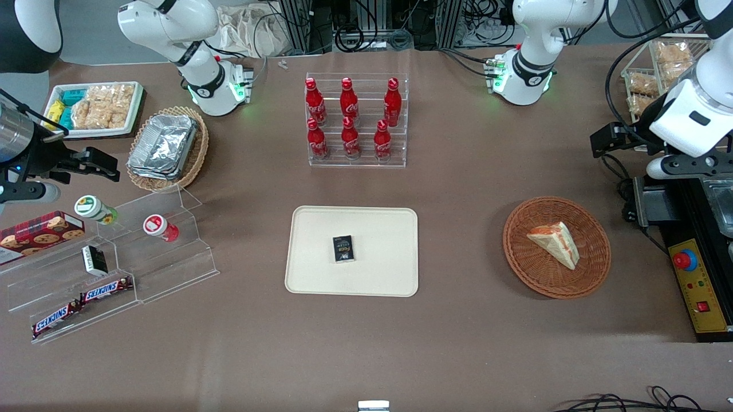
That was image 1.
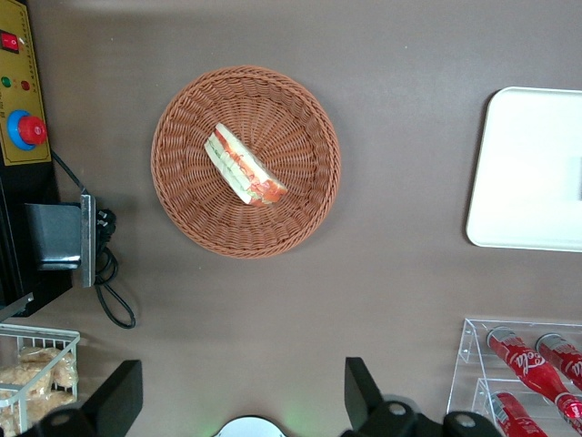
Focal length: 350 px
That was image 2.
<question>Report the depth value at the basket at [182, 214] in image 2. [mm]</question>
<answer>Approximately 569 millimetres.</answer>
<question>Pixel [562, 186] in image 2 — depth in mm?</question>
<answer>Close to 594 millimetres.</answer>
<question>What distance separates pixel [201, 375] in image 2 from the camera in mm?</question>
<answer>Maybe 693 millimetres.</answer>
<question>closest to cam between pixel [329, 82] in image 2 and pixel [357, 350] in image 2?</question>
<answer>That would be pixel [329, 82] in image 2.</answer>
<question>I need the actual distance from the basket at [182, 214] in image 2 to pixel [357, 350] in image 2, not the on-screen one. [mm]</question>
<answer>Somewhere around 411 millimetres.</answer>
